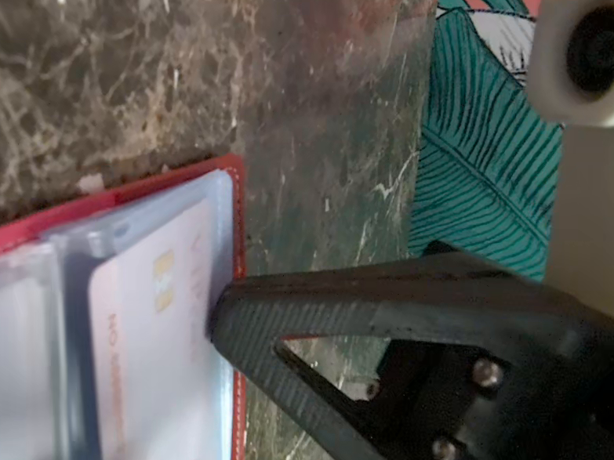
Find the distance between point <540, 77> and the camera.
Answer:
Somewhere near 169 mm.
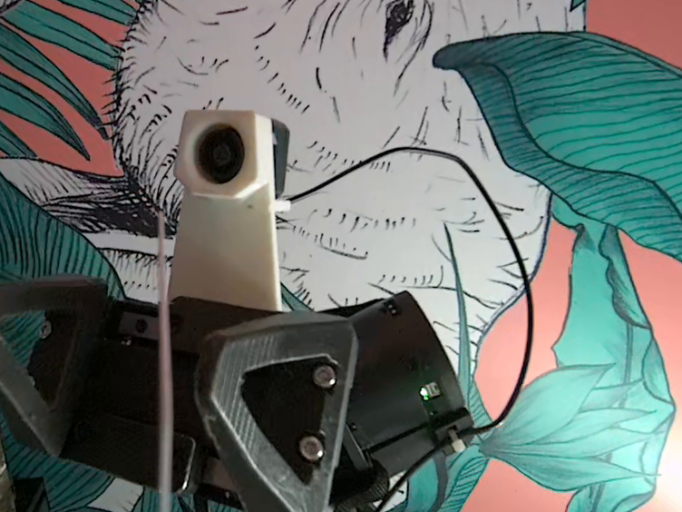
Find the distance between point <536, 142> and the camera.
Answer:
Somewhere near 718 mm.
